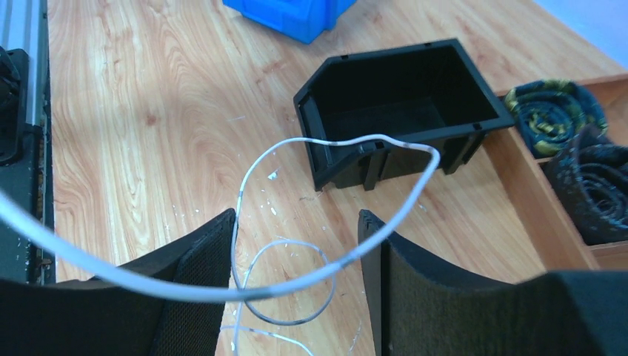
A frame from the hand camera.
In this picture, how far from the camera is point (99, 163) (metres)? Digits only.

0.359

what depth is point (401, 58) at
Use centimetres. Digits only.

33.3

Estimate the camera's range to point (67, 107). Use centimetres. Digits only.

40.2

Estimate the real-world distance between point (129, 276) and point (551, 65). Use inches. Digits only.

20.9

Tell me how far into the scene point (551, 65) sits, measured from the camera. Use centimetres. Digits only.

42.1

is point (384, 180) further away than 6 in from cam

Yes

